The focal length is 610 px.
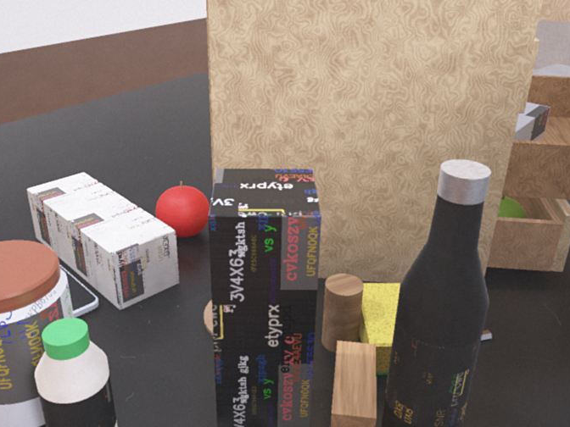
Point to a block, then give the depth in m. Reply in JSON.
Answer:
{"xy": [354, 385], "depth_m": 0.469}

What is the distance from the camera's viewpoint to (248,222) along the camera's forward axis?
0.366 m

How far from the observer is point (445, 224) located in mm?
377

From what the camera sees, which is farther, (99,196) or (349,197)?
(99,196)

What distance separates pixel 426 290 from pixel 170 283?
0.336 meters

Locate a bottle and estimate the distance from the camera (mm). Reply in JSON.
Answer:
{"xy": [441, 308], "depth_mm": 389}

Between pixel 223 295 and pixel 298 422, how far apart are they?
0.126 metres

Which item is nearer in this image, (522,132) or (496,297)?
(496,297)

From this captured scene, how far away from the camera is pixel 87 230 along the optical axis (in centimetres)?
62.4

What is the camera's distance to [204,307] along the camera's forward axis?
0.621 metres

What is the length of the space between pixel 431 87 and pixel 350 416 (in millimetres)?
305

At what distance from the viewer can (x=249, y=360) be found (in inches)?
16.41

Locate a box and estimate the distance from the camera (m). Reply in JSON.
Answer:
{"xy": [105, 238], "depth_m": 0.609}

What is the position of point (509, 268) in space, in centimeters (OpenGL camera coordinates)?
(25.9, -6.4, -69.9)

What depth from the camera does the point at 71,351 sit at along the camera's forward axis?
1.354 feet

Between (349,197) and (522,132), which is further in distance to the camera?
(522,132)

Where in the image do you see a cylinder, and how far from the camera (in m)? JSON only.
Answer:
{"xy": [342, 310], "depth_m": 0.541}

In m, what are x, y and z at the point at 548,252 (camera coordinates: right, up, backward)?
(0.287, -0.043, -0.659)

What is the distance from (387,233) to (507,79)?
19.4cm

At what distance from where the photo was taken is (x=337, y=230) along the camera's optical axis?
0.644 m

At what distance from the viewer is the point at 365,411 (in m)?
0.446
